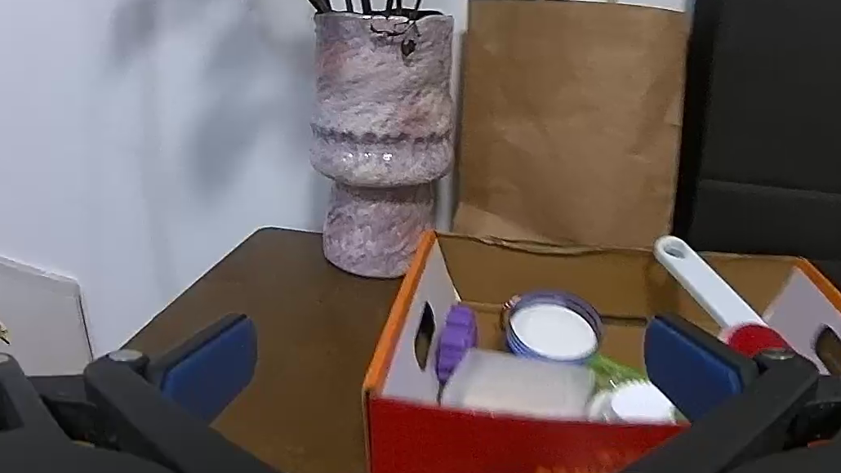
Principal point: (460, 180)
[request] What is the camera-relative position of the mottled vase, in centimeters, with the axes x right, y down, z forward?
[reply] (-5.7, -4.8, 50.7)
